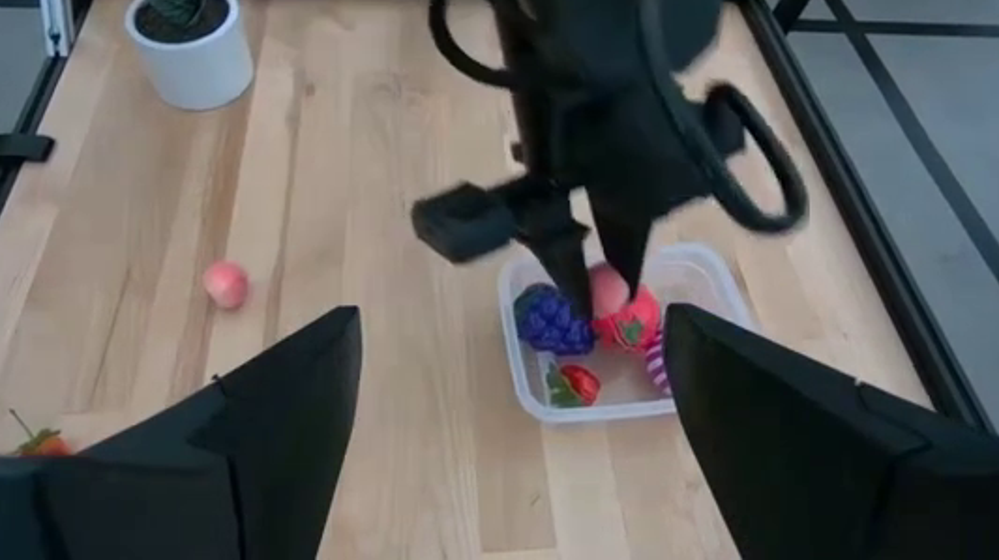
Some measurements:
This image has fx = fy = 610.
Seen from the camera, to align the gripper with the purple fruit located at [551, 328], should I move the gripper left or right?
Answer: Right.
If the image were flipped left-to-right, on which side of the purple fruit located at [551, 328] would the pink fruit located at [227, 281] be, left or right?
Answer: Right.
